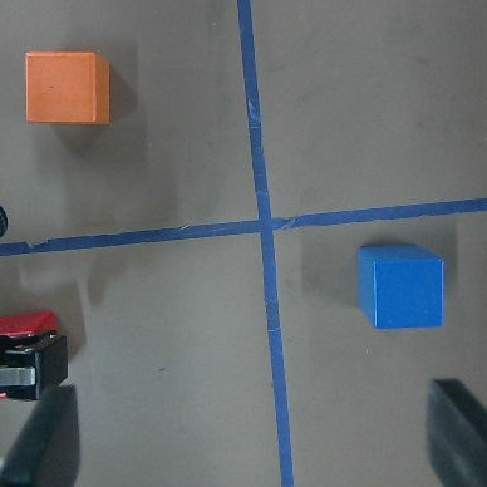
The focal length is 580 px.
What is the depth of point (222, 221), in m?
0.46
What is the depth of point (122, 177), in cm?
45.7
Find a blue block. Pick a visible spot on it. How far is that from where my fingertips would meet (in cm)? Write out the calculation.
Where the fingertips would meet: at (248, 395), depth ≈ 16.0 cm
Blue block: at (399, 276), depth ≈ 40.6 cm
Forward = object depth - fingertip depth = 40.6 - 16.0 = 24.6 cm
Right of the fingertips ≈ 12.3 cm
Down from the fingertips ≈ 0.6 cm
Total distance = √(forward² + right² + down²) = √(24.6² + 12.3² + 0.6²) = 27.5 cm
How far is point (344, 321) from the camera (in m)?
0.46
